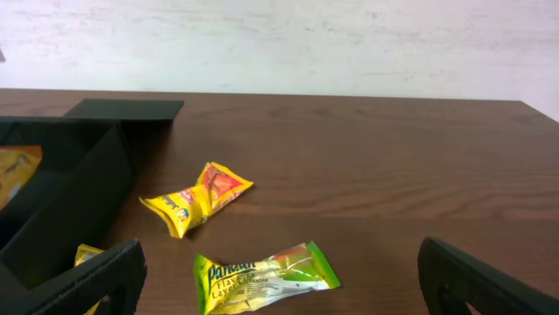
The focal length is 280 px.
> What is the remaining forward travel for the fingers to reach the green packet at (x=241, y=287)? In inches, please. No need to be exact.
4 inches.
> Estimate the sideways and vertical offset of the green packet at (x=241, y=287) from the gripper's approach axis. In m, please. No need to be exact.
Left 0.03 metres; down 0.12 metres.
